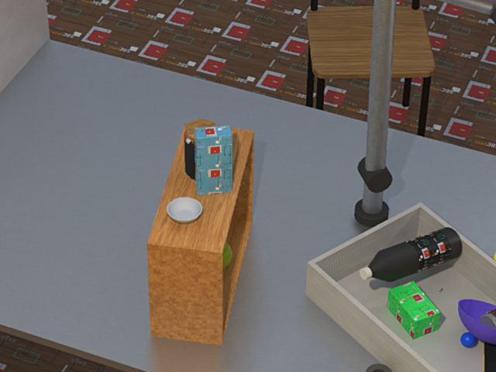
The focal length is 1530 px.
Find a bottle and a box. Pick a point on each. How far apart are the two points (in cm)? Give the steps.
Bottle: pixel (414, 256), depth ≈ 398.1 cm
Box: pixel (213, 160), depth ≈ 381.2 cm
Gap in the image plane ≈ 57.6 cm
Depth gap = 398.1 − 381.2 = 16.9 cm
Total distance = √(gap in the image plane² + depth gap²) = √(57.6² + 16.9²) = 60.0 cm
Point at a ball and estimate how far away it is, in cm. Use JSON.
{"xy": [467, 339], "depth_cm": 391.0}
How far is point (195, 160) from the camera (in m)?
3.840
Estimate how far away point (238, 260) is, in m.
4.165
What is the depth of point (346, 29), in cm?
560.0
